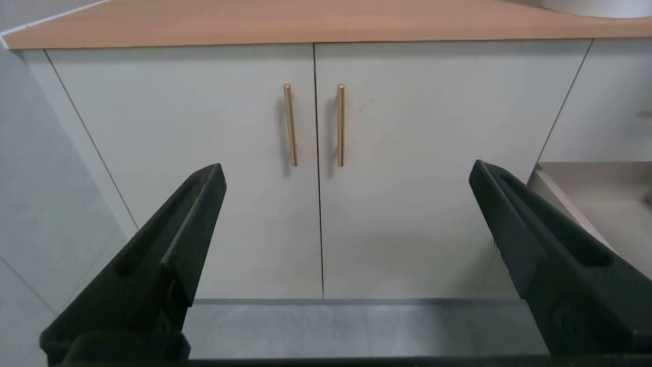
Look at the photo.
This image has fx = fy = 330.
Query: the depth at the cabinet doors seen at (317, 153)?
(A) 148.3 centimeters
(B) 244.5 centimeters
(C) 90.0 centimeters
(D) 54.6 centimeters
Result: D
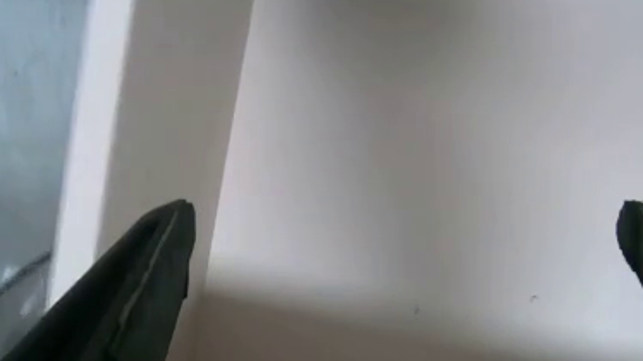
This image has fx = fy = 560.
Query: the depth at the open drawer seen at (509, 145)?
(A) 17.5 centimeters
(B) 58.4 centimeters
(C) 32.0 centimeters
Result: C
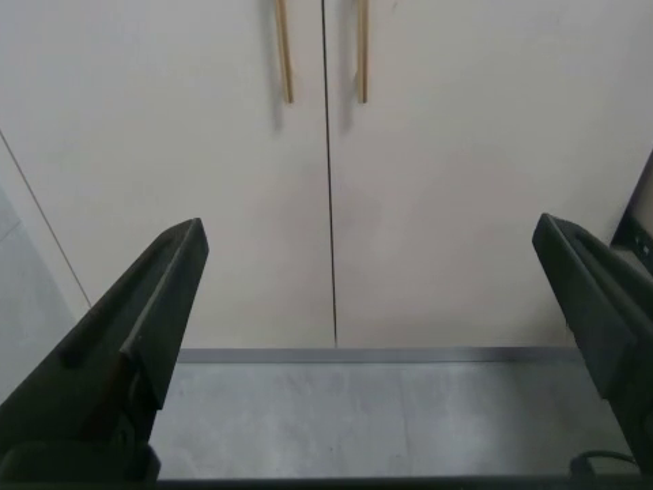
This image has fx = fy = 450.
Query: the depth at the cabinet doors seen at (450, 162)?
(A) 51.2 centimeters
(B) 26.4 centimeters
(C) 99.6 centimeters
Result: A
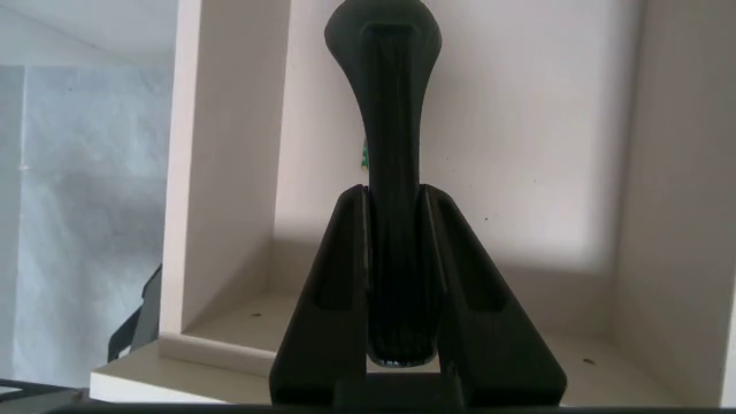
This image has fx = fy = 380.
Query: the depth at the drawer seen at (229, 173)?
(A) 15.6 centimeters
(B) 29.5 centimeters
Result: B
